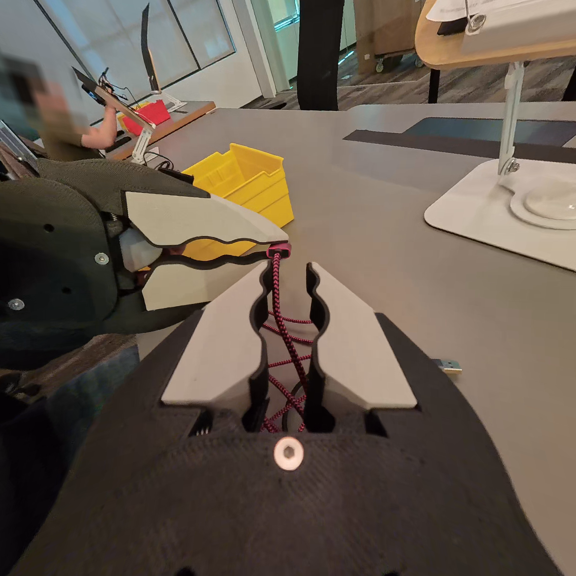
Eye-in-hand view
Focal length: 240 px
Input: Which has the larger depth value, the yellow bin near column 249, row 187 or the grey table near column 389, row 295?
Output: The yellow bin.
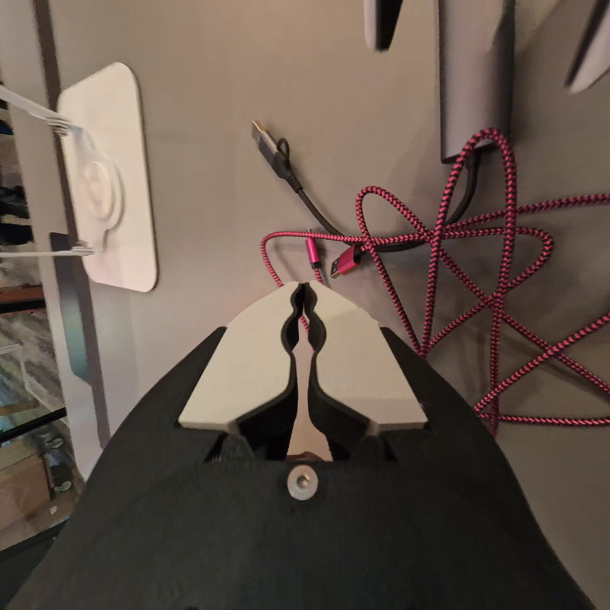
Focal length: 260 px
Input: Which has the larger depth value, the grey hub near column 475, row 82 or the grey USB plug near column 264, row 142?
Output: The grey USB plug.
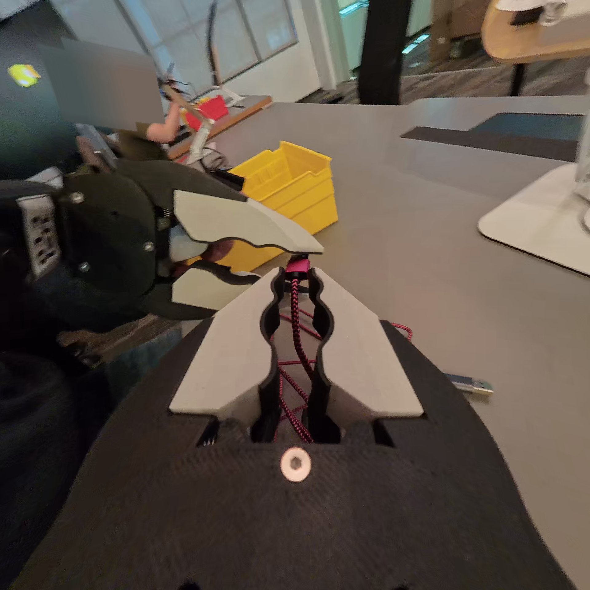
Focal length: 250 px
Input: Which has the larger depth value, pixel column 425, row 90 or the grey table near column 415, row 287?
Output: Pixel column 425, row 90.
